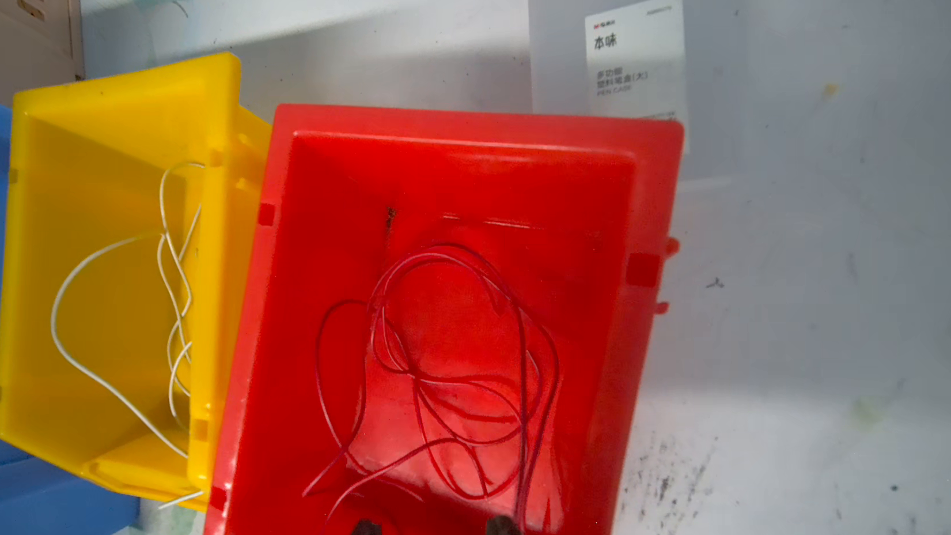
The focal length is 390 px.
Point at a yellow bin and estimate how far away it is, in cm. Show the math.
Position in the image: (101, 136)
Edge pixels: (84, 477), (150, 69)
Apparent size = √((150 − 84)² + (477 − 69)²) = 413 px
Actual size ≈ 18.2 cm
Depth = focal length × actual size ÷ apparent size = 390 × 18.2 ÷ 413 = 17.2 cm
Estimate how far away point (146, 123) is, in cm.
16.8
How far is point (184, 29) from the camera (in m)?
0.251
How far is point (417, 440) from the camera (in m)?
0.189
